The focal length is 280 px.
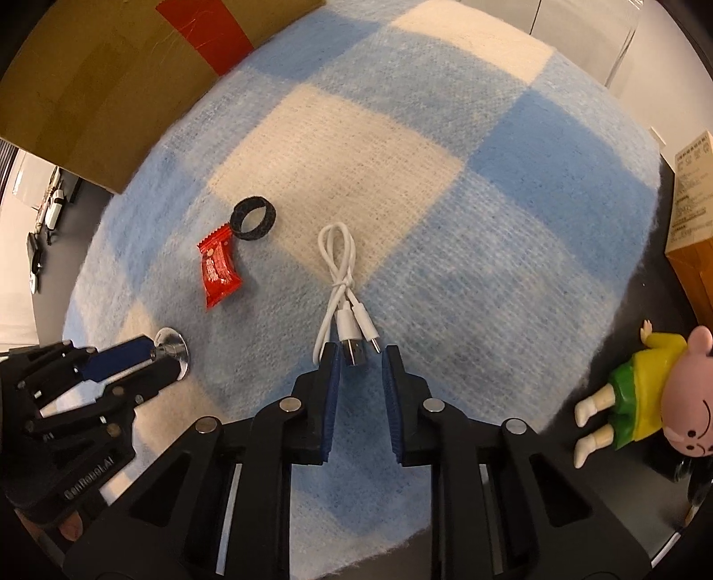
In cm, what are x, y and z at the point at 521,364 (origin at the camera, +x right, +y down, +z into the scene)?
(8.4, 4.2, 11.8)

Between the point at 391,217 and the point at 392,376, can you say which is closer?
the point at 392,376

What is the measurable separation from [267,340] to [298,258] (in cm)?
4.8

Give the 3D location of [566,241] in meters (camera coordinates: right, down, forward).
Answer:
(0.116, -0.023, 0.119)

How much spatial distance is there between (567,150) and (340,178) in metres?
0.149

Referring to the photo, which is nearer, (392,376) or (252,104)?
(392,376)

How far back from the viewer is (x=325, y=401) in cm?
8.1

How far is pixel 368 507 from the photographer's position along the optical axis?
0.398 feet

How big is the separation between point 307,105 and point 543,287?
184mm

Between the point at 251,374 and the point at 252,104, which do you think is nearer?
the point at 251,374

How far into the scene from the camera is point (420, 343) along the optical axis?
129 millimetres

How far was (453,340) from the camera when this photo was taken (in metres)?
0.126

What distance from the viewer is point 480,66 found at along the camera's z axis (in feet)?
0.457

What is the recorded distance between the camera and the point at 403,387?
3.56 inches

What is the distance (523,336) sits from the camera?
119 millimetres

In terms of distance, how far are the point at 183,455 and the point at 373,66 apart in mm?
231

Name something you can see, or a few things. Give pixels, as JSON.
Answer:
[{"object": "bundled white cable", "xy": [340, 286]}]

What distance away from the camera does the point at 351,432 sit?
0.129 metres
